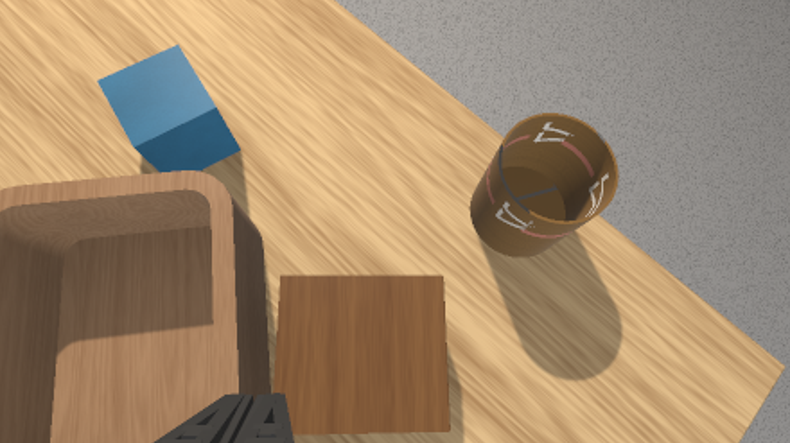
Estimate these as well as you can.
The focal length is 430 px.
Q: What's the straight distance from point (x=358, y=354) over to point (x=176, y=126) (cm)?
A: 13.6 centimeters
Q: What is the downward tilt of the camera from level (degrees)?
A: 70 deg
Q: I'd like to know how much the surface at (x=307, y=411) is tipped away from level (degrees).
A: 0 deg
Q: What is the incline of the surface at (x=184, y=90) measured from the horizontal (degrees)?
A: 0 deg
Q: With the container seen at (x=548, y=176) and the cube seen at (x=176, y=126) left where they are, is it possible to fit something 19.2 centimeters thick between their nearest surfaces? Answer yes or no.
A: no
